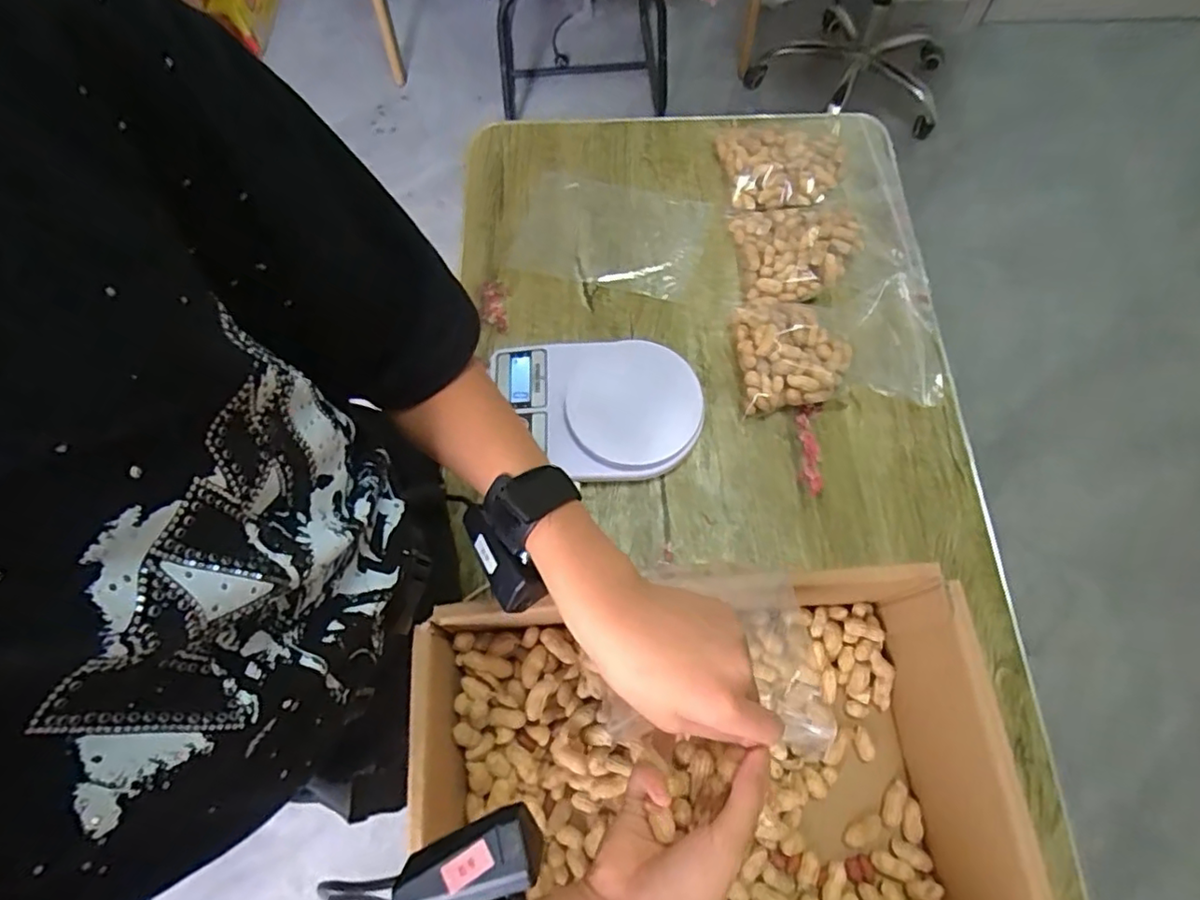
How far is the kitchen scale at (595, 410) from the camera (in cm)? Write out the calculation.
Edges: (500, 390), (702, 390)
Real span ≈ 20.6 cm
Apparent span = 702 - 500 = 202 px
Focal length ≈ 620 px
Depth = focal length * real span / apparent span = 620 * 20.6 / 202 = 63.2 cm
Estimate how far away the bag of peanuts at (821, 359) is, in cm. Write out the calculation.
Edges: (736, 365), (936, 351)
Real span ≈ 21.3 cm
Apparent span = sqrt((936 - 736)^2 + (365 - 351)^2) = 200 px
Depth = focal length * real span / apparent span = 620 * 21.3 / 200 = 66.0 cm
